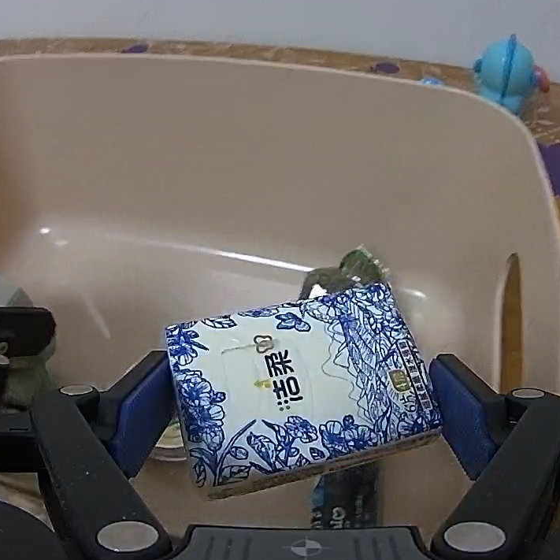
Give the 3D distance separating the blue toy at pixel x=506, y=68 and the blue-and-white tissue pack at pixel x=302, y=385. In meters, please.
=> 0.365
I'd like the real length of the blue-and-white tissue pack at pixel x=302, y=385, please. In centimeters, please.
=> 5.7
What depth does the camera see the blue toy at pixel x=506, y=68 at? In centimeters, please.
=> 41.9
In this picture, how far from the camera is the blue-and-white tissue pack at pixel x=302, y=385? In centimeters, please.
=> 12.8
